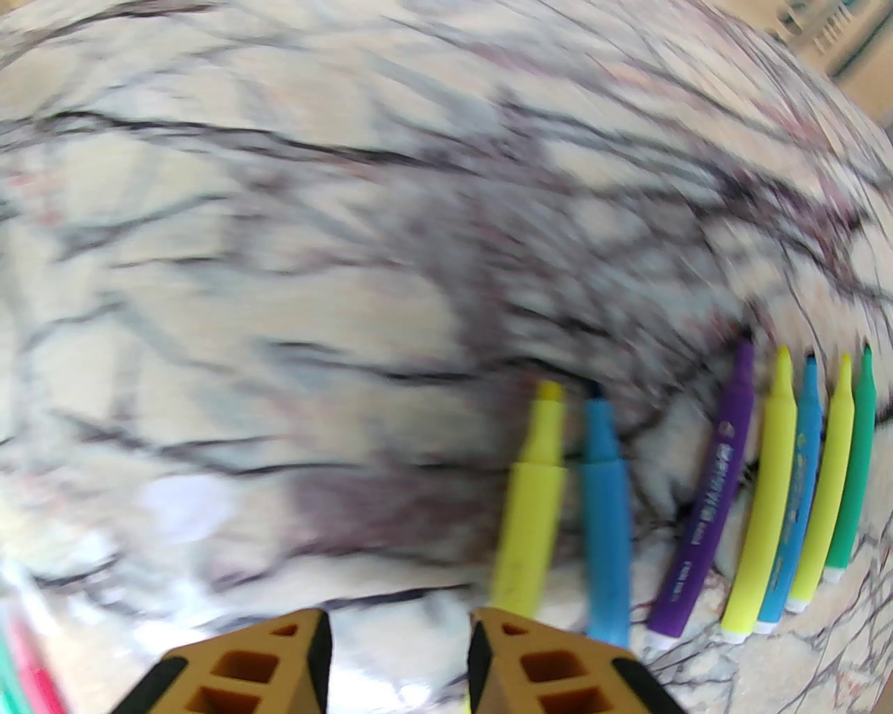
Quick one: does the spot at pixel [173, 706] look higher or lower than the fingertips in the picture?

The spot at pixel [173, 706] is lower in the picture.

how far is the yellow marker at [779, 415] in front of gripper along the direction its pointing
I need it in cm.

About 5.1 cm, forward only.

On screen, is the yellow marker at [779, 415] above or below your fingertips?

The yellow marker at [779, 415] appears above the fingertips in the image.

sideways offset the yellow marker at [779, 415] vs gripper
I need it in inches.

About 5.7 in to the right.

